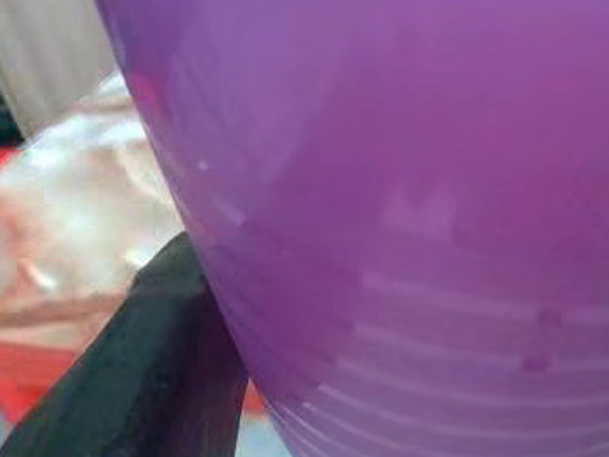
If you stretched a string from the spot at 65,383 straight to the spot at 589,102, how long would it be? Give it in cm. A rough figure will do. Format: JSON
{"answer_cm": 5}

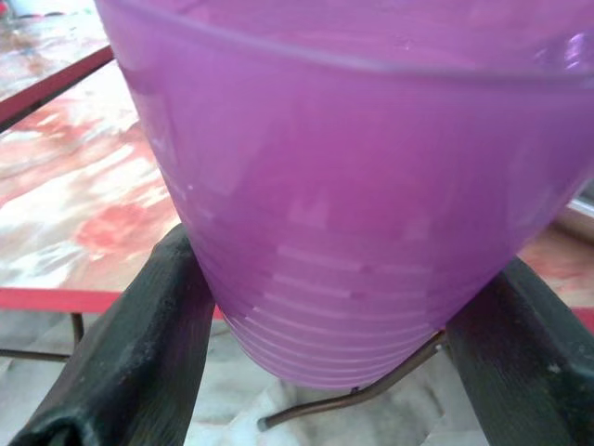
If you stretched a string from the spot at 200,104 straight to the spot at 261,423, how long would it be? Give it in cm. A rough figure will do. Format: JSON
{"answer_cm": 88}

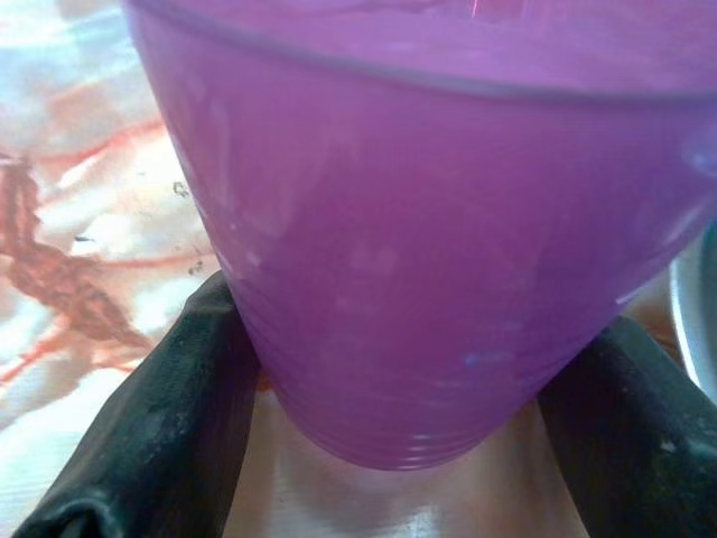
If you stretched a string from the spot at 534,504 straight to the spot at 262,407, how long would it be? Give it in cm. A rough figure will do. Format: JSON
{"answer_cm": 6}

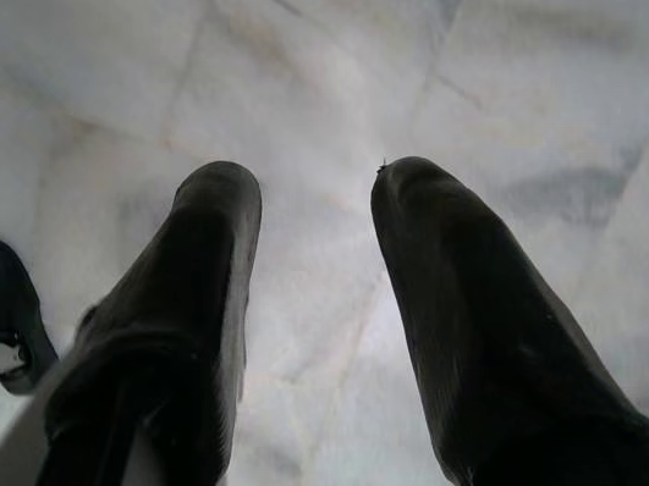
If you stretched a string from the spot at 278,84 straight to the spot at 647,335, how long would it be? Give it in cm. A rough figure will do. Format: JSON
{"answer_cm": 62}

